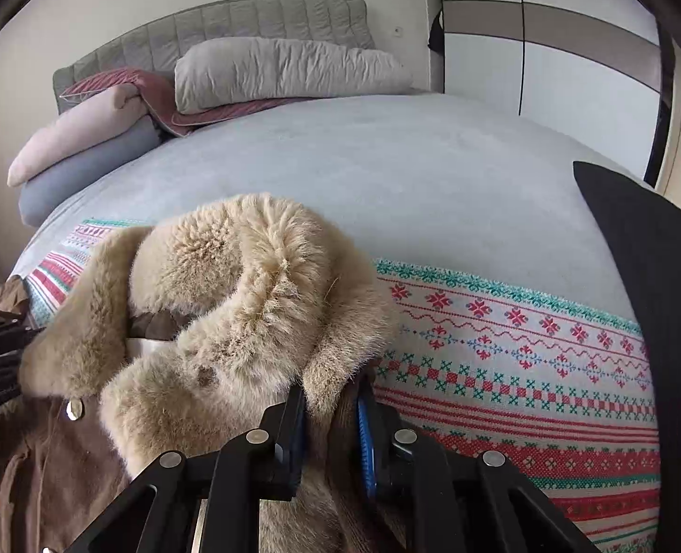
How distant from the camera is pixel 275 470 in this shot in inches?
2.42

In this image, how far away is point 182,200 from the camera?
0.318 metres

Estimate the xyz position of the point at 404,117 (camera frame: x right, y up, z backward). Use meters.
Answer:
(0.144, 0.363, -0.572)

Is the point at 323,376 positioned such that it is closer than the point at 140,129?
Yes

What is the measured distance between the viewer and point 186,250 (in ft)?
0.391

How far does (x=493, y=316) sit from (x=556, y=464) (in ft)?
0.312

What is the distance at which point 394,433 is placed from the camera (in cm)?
7.4

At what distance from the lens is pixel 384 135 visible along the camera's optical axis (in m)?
0.446

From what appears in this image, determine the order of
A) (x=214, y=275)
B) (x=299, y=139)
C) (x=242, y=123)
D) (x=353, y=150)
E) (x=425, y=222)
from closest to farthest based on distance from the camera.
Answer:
(x=214, y=275) → (x=425, y=222) → (x=353, y=150) → (x=299, y=139) → (x=242, y=123)

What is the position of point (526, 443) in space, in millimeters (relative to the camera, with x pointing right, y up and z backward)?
(91, -76, -100)

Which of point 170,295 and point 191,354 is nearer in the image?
point 191,354

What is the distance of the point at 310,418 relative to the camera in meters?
0.086

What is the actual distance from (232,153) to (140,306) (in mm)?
416

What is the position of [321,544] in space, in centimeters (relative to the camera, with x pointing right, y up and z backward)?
(-0.6, -9.2, -6.8)

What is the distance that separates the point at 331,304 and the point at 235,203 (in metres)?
0.064

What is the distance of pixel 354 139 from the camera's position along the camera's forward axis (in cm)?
43.7

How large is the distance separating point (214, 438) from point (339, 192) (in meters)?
0.251

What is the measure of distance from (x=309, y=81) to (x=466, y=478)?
3.725 ft

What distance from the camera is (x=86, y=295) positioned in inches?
4.41

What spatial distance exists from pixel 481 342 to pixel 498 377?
0.074 ft

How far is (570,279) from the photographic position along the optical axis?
17.1cm

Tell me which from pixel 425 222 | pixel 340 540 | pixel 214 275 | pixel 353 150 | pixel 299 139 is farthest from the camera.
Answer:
pixel 299 139

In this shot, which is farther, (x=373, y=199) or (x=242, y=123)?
(x=242, y=123)
